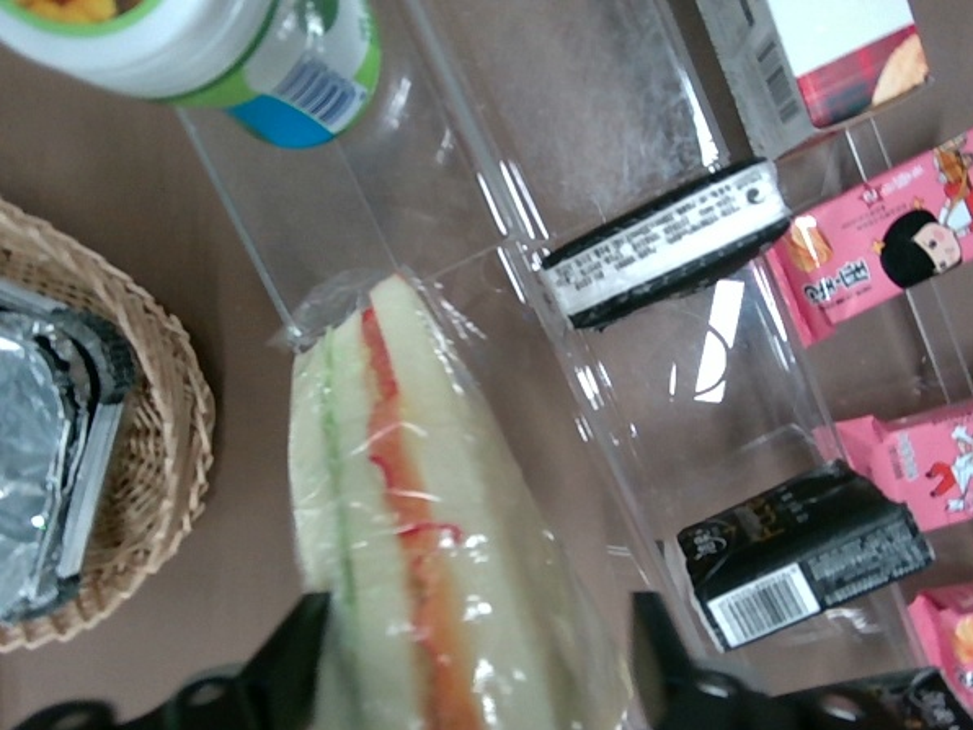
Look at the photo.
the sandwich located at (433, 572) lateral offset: 0.4 inches left.
